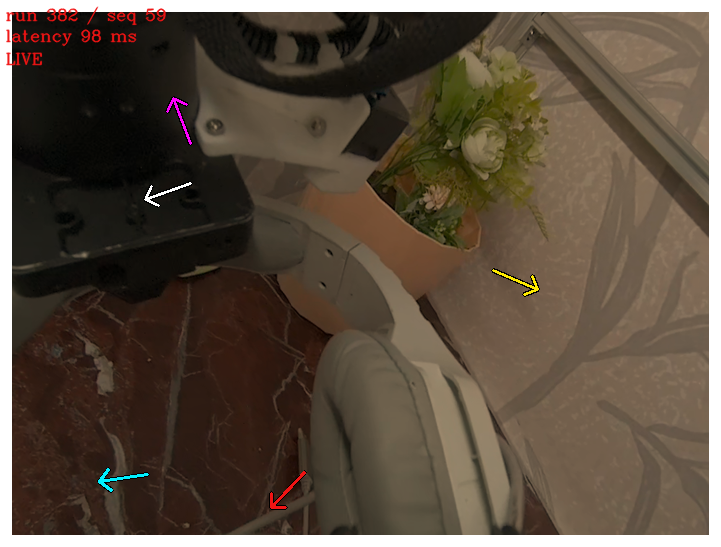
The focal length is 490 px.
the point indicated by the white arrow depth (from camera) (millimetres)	153
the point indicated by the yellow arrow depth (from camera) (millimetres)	678
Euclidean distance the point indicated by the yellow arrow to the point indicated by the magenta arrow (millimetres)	620
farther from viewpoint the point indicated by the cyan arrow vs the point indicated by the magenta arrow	point indicated by the cyan arrow
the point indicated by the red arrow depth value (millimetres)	415
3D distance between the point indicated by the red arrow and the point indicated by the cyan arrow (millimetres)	127
